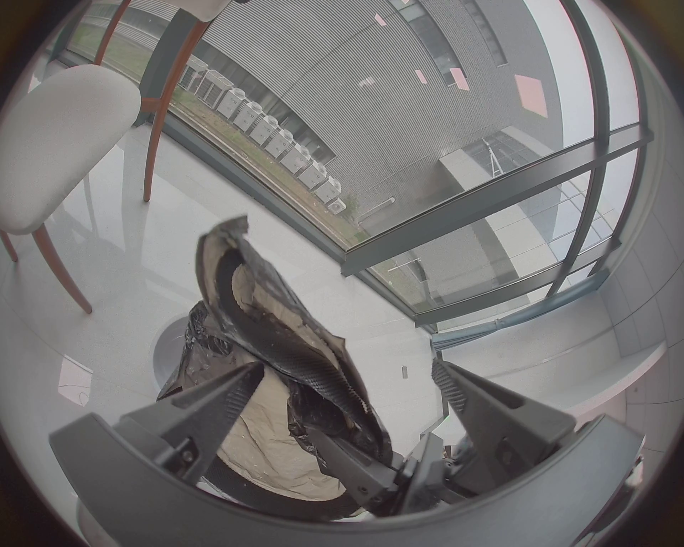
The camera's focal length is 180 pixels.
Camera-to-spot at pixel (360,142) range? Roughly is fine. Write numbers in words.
Seventy centimetres.
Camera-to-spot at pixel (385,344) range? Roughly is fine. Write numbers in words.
One hundred forty-one centimetres.
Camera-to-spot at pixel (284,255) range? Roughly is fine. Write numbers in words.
Ninety centimetres.
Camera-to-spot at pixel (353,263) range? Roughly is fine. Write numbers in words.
One hundred nineteen centimetres.
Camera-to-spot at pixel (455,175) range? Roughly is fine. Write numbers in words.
Seventy-nine centimetres.
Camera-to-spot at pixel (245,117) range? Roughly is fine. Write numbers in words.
Fifty-eight centimetres.
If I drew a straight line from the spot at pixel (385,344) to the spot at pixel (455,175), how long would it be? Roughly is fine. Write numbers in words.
One hundred twenty-six centimetres.
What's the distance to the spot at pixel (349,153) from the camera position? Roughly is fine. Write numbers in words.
Seventy-five centimetres.
